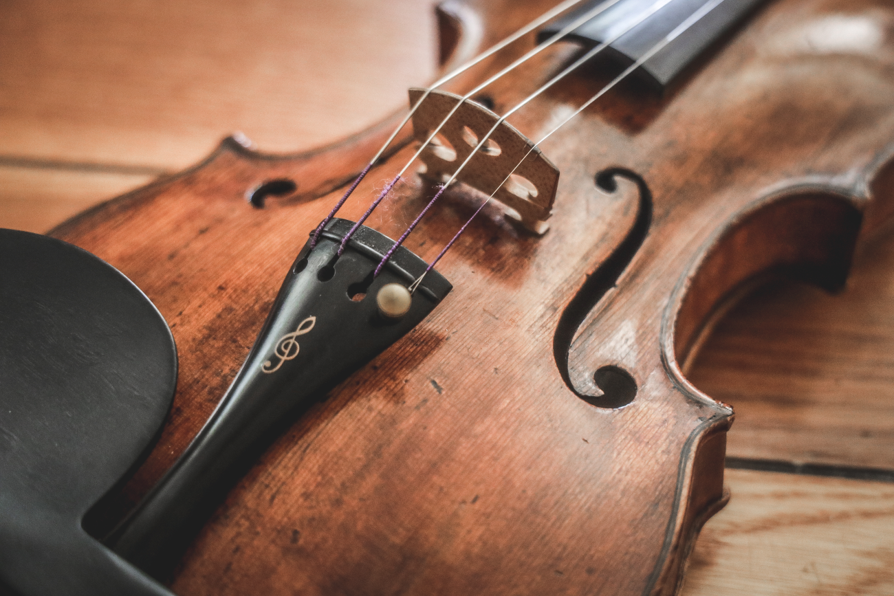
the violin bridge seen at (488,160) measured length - 0.045 m.
